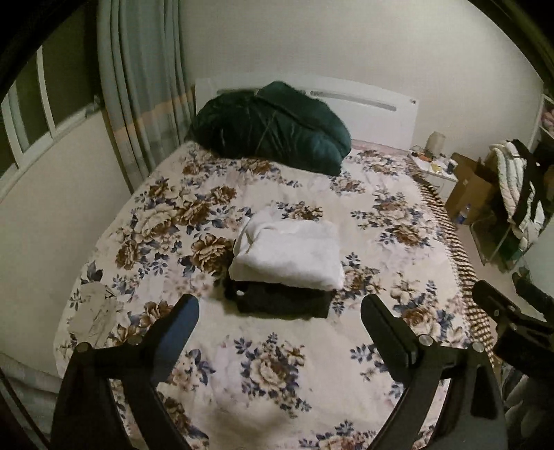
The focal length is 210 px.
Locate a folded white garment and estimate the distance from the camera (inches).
(289, 254), 19 inches
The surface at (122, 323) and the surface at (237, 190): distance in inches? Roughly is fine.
Roughly 27 inches.
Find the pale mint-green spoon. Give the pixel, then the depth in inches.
Not visible.
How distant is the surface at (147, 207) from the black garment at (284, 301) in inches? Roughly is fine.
Roughly 29 inches.
